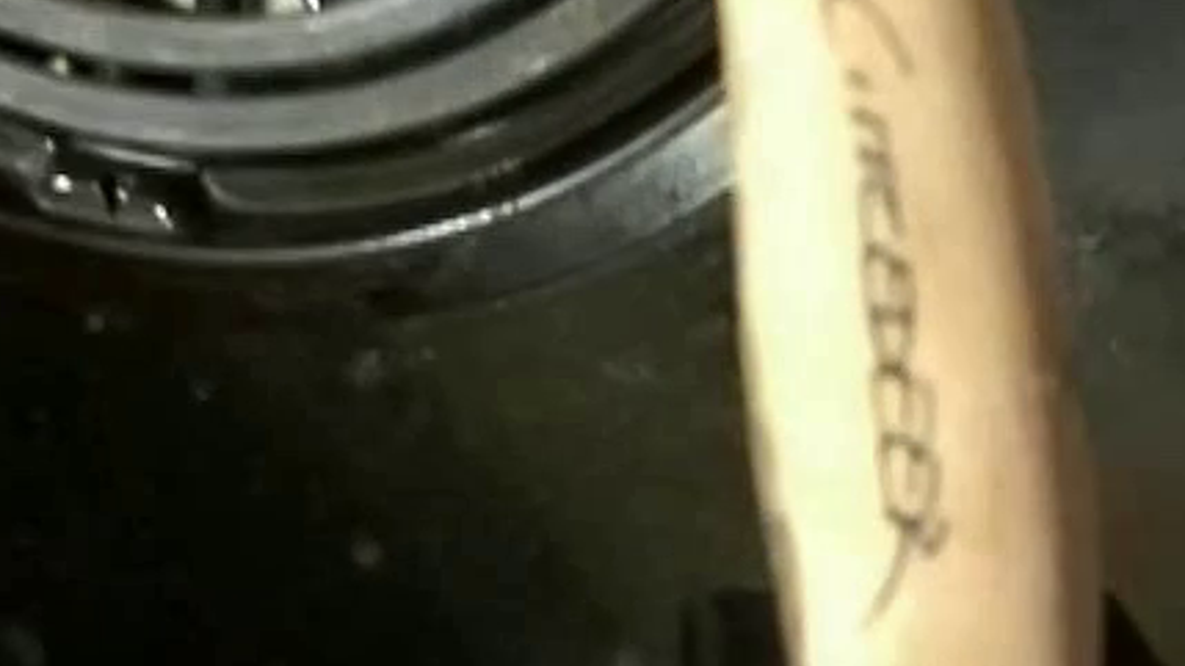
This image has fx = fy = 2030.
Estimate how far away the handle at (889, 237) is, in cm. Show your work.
Physical span ~ 2.1 cm
Edges: (739, 259), (1051, 214)
Apparent span = sqrt((1051 - 739)**2 + (259 - 214)**2) = 315 px
Distance from the camera = focal length * physical span / apparent span = 2030 * 2.1 / 315 = 13.5 cm
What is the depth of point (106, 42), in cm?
26.2
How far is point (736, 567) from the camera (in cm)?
31.0
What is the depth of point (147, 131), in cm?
26.9
